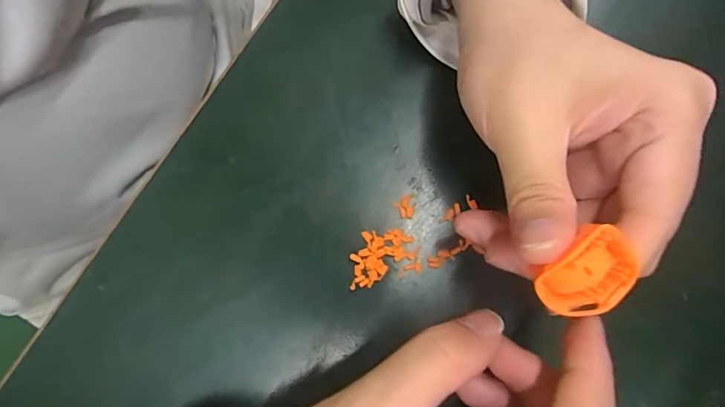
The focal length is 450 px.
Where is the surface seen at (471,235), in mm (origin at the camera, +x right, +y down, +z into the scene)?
(44, 13, 185)

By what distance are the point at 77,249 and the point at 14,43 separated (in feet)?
0.62

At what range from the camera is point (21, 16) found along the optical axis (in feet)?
0.73

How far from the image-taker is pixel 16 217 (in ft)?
0.93

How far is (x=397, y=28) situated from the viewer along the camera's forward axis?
25.9 cm

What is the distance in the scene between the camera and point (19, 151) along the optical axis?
267mm

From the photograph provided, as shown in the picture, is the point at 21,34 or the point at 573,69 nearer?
the point at 573,69

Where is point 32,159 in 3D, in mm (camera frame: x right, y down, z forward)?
(-200, -27, 274)

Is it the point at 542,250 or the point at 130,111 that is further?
the point at 130,111

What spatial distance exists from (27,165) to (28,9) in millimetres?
96

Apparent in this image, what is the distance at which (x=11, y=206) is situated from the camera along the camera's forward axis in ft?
0.91

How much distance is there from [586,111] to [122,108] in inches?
10.84

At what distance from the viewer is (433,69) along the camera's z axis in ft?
0.82

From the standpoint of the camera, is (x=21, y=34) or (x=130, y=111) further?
(x=130, y=111)

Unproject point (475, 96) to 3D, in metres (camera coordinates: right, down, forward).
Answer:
(0.043, -0.041, 0.173)

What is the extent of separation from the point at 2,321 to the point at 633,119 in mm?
1559

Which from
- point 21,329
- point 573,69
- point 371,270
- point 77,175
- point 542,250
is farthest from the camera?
point 21,329

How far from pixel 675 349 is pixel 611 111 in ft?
0.49

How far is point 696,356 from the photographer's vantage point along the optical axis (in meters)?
0.22

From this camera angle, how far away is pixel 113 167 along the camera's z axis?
30.8 centimetres

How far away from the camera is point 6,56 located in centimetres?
22.8

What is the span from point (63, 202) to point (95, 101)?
70 mm

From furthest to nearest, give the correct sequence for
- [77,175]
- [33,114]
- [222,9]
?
[222,9], [77,175], [33,114]
